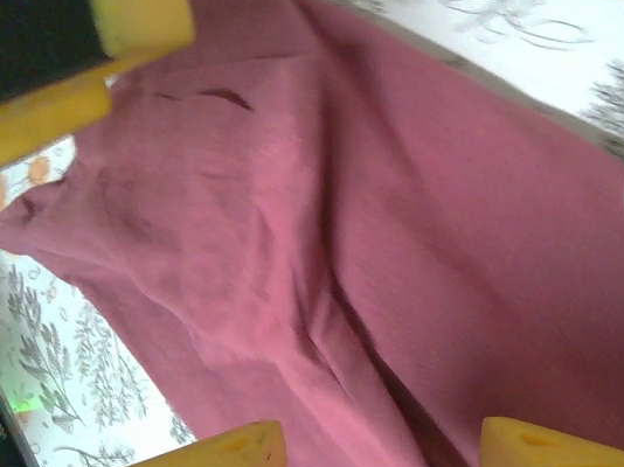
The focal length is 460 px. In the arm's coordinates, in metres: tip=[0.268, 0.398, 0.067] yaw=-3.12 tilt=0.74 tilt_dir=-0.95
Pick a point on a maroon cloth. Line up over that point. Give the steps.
Maroon cloth: pixel (333, 241)
Spot straight below the gripper: (446, 411)
Gap right in the image ≈ -0.029 m
Gap up in the image ≈ 0.050 m
Image right, in the arm's axes = (cos(yaw), sin(yaw)) = (cos(-3.12), sin(-3.12)) = (-1.000, -0.022)
Image up, in the arm's axes = (-sin(yaw), cos(yaw)) = (0.022, -1.000)
Move = gap right × image right + gap up × image up = -0.029 × (-1.000, -0.022) + 0.050 × (0.022, -1.000) = (0.030, -0.049) m
New position = tip + move = (0.268, 0.398) + (0.030, -0.049) = (0.298, 0.349) m
Length of the move = √(0.030² + (-0.049)²) = 0.057 m
Lined up before moving (within 0.02 m)? 0.057 ≥ 0.02, so no
